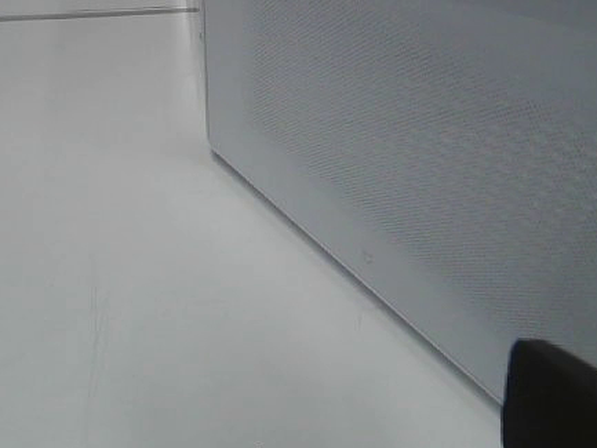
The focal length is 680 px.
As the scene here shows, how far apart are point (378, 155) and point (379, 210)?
3.8 centimetres

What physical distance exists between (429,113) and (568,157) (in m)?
0.071

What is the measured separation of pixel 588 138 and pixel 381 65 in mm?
109

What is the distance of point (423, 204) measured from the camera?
371 millimetres

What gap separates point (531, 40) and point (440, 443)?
223 millimetres

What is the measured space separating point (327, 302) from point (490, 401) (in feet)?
0.371

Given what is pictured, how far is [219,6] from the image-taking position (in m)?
0.429

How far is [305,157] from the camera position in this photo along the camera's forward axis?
436 mm

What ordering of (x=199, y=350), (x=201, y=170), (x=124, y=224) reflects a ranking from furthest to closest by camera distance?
(x=201, y=170) > (x=124, y=224) > (x=199, y=350)

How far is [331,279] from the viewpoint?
1.513ft

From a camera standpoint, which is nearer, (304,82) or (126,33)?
(304,82)

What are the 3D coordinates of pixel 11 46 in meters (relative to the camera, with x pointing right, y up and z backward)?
(-0.267, 0.166, -0.621)

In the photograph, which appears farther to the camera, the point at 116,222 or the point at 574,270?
the point at 116,222

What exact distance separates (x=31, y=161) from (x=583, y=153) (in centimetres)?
40.0

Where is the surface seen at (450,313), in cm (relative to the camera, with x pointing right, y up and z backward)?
(8.7, -5.2, -40.0)

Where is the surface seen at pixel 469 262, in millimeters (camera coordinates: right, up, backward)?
(89, -20, -366)

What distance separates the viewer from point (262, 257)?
47.0 cm

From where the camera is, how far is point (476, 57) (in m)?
0.302

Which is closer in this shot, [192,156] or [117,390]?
[117,390]

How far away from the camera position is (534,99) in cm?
29.0

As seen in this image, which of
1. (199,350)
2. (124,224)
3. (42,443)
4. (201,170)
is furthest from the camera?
(201,170)

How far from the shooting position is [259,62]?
1.396 feet

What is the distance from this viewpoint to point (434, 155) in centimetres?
34.7
